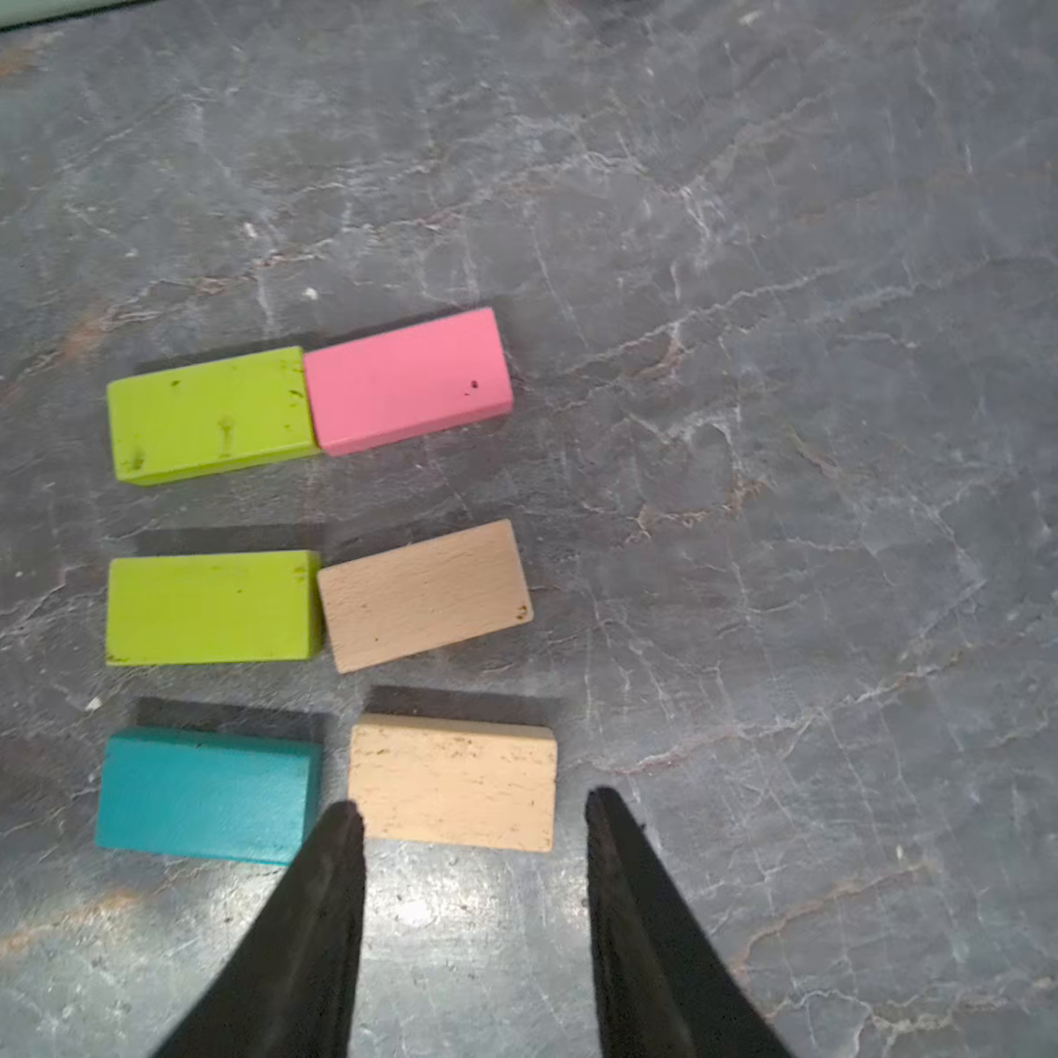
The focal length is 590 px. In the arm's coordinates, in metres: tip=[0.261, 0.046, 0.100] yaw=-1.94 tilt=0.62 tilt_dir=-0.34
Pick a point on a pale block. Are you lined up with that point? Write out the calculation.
Pale block: at (453, 780)
Where the gripper would land if lowered vertically: (479, 744)
Gap right in the picture ≈ -0.007 m
Gap up in the picture ≈ -0.009 m
Picture right, in the arm's axes = (cos(yaw), sin(yaw)) = (cos(-1.94), sin(-1.94)) = (-0.361, -0.933)
Picture up, in the arm's axes = (-sin(yaw), cos(yaw)) = (0.933, -0.361)
Move = gap right × picture right + gap up × picture up = -0.007 × (-0.361, -0.933) + (-0.009) × (0.933, -0.361) = (-0.006, 0.010) m
Goal = tip + move = (0.261, 0.046) + (-0.006, 0.010) = (0.255, 0.056) m
Length of the move = √((-0.006)² + 0.010²) = 0.012 m
Lined up (within 0.02 m)? 0.012 < 0.02, so yes
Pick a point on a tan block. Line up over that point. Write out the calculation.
Tan block: at (427, 594)
Where the gripper would land if lowered vertically: (479, 744)
Gap right in the picture ≈ -0.016 m
Gap up in the picture ≈ 0.040 m
Picture right, in the arm's axes = (cos(yaw), sin(yaw)) = (cos(-1.94), sin(-1.94)) = (-0.361, -0.933)
Picture up, in the arm's axes = (-sin(yaw), cos(yaw)) = (0.933, -0.361)
Move = gap right × picture right + gap up × picture up = -0.016 × (-0.361, -0.933) + 0.040 × (0.933, -0.361) = (0.043, 0.000) m
Goal = tip + move = (0.261, 0.046) + (0.043, 0.000) = (0.304, 0.046) m
Length of the move = √(0.043² + 0.000²) = 0.043 m
Lined up before moving (within 0.02 m)? 0.043 ≥ 0.02, so no
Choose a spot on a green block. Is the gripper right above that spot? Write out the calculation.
Green block: at (210, 413)
Where the gripper would land if lowered vertically: (479, 744)
Gap right in the picture ≈ -0.082 m
Gap up in the picture ≈ 0.090 m
Picture right, in the arm's axes = (cos(yaw), sin(yaw)) = (cos(-1.94), sin(-1.94)) = (-0.361, -0.933)
Picture up, in the arm's axes = (-sin(yaw), cos(yaw)) = (0.933, -0.361)
Move = gap right × picture right + gap up × picture up = -0.082 × (-0.361, -0.933) + 0.090 × (0.933, -0.361) = (0.114, 0.044) m
Goal = tip + move = (0.261, 0.046) + (0.114, 0.044) = (0.375, 0.090) m
Length of the move = √(0.114² + 0.044²) = 0.122 m
Lined up (within 0.02 m)? 0.122 ≥ 0.02, so no
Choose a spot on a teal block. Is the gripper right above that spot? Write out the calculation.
Teal block: at (205, 796)
Where the gripper would land if lowered vertically: (479, 744)
Gap right in the picture ≈ -0.079 m
Gap up in the picture ≈ -0.015 m
Picture right, in the arm's axes = (cos(yaw), sin(yaw)) = (cos(-1.94), sin(-1.94)) = (-0.361, -0.933)
Picture up, in the arm's axes = (-sin(yaw), cos(yaw)) = (0.933, -0.361)
Move = gap right × picture right + gap up × picture up = -0.079 × (-0.361, -0.933) + (-0.015) × (0.933, -0.361) = (0.015, 0.079) m
Goal = tip + move = (0.261, 0.046) + (0.015, 0.079) = (0.276, 0.125) m
Length of the move = √(0.015² + 0.079²) = 0.080 m
Lined up (within 0.02 m)? 0.080 ≥ 0.02, so no
